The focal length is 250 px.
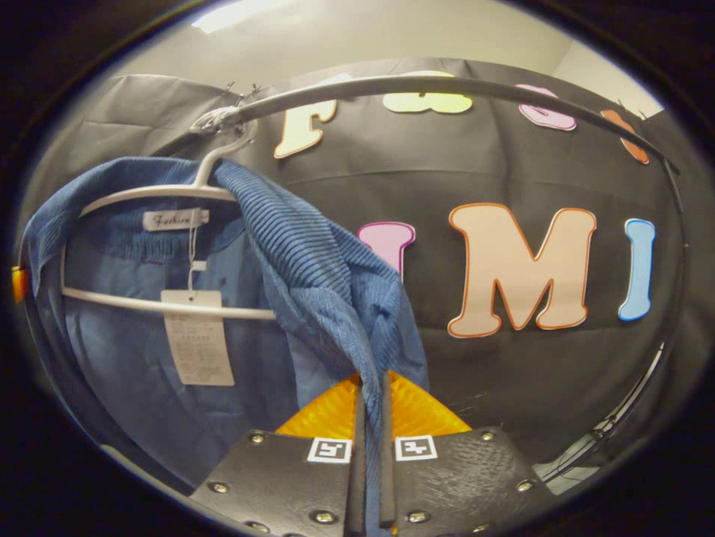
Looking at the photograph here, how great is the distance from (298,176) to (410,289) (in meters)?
0.428

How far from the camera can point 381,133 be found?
0.508m

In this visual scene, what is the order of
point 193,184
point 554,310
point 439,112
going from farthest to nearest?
point 439,112 → point 554,310 → point 193,184

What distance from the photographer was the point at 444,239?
438mm

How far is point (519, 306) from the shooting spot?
39.2 cm

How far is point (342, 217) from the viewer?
1.693 feet

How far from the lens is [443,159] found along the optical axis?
1.466 feet

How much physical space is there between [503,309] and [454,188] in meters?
0.295

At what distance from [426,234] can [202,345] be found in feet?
1.385

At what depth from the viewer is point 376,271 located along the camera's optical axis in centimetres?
20.3

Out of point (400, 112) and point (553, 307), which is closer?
point (553, 307)

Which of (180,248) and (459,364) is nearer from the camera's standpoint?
(180,248)

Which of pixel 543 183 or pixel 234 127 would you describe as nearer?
pixel 234 127

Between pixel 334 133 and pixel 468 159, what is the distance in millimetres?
360

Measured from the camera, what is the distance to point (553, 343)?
0.375 m

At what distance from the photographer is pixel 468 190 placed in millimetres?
422

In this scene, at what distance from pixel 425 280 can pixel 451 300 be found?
6.9cm

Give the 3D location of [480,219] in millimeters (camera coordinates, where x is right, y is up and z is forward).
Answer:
(226, 104, 390)

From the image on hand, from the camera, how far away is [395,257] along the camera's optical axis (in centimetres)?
46.6

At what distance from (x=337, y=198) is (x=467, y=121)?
40.5cm

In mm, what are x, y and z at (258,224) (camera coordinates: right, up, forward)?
(-65, 32, 144)

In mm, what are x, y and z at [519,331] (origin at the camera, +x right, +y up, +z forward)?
(339, -149, 401)

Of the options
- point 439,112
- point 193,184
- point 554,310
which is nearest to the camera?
point 193,184
